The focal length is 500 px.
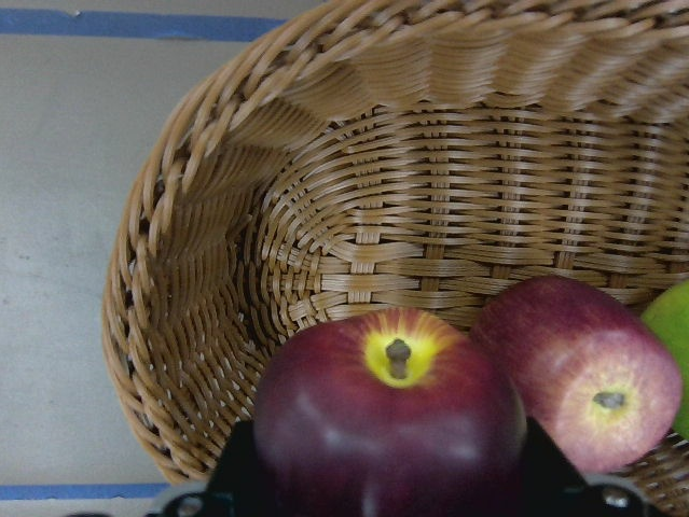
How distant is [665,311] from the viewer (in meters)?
0.21

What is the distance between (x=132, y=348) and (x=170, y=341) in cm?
2.0

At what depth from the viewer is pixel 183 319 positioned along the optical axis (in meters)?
0.20

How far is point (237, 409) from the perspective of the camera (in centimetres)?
23.0

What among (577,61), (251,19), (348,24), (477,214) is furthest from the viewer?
(477,214)

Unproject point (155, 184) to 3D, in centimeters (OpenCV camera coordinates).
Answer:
(-6.1, -2.4, 16.2)

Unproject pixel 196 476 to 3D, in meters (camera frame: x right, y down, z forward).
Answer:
(-0.057, 0.085, 0.194)

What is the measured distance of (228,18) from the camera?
20.9 centimetres

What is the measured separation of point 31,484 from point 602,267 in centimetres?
31.7

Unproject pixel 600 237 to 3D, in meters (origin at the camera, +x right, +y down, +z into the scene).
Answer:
(0.124, -0.010, 0.243)

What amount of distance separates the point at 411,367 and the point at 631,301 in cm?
16.8

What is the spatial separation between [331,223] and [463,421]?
124mm

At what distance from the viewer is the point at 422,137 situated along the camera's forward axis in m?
0.22

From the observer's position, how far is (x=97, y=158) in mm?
218

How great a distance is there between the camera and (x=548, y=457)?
12.5 cm

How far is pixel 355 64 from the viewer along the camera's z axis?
0.17 metres

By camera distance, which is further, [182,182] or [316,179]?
[316,179]

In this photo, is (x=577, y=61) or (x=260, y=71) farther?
(x=577, y=61)

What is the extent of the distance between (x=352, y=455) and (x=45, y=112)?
19.0cm

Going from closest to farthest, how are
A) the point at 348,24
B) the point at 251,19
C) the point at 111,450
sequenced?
the point at 348,24
the point at 251,19
the point at 111,450

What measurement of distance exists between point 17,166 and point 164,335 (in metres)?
0.10

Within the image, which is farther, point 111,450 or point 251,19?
point 111,450

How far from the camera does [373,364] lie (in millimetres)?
141
